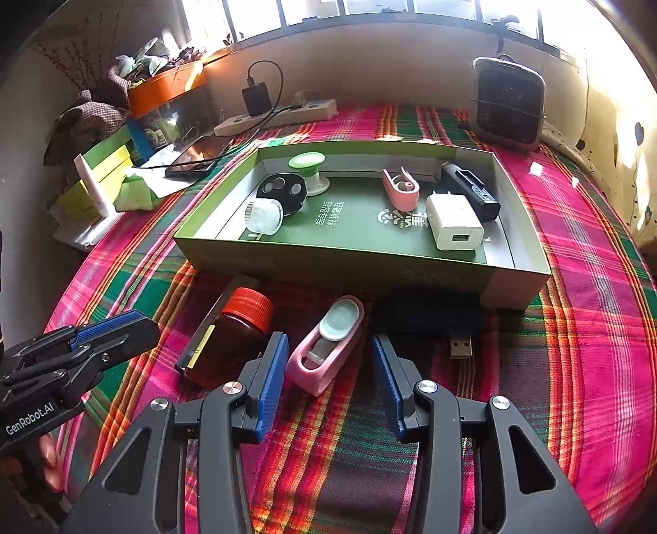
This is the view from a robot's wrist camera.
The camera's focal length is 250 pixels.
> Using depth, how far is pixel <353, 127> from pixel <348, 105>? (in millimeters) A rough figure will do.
About 176 millimeters.
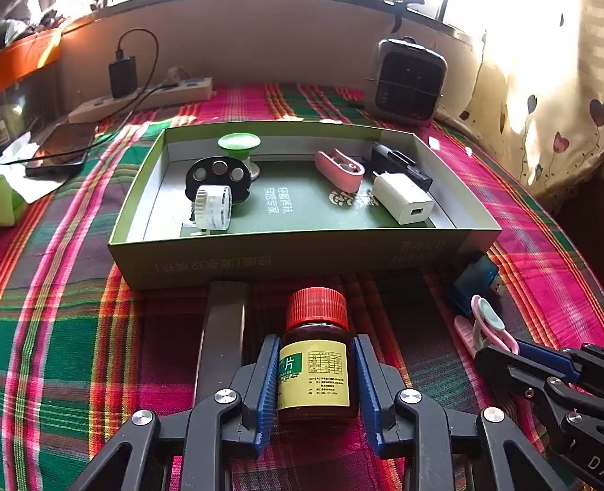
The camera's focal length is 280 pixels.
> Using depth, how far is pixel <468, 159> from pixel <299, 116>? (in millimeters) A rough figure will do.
About 252 millimeters.
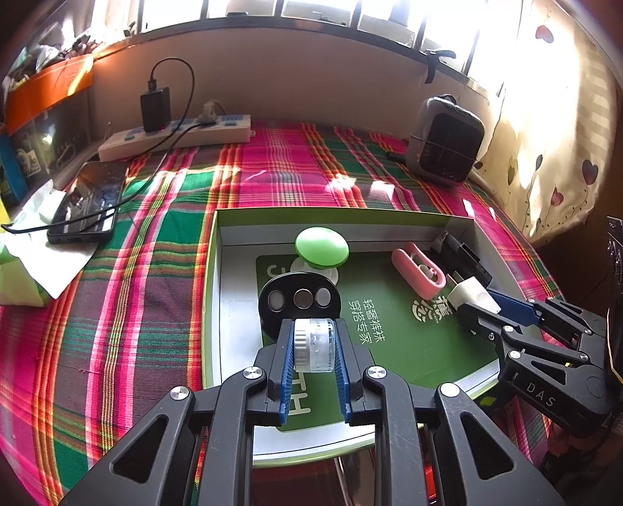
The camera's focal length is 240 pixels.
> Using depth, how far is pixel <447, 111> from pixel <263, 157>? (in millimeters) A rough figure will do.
About 269 millimeters.
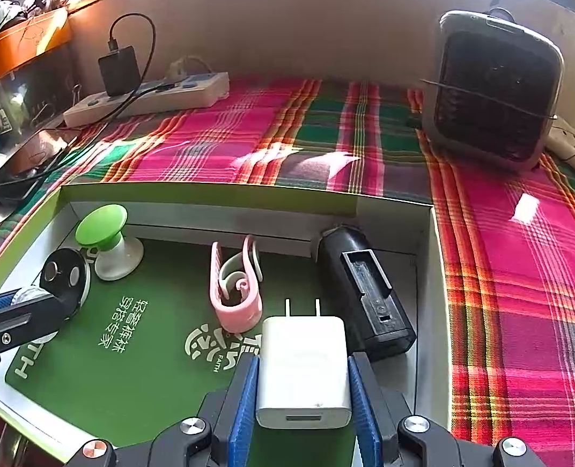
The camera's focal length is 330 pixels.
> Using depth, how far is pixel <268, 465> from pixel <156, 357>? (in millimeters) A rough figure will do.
About 71 millimeters.
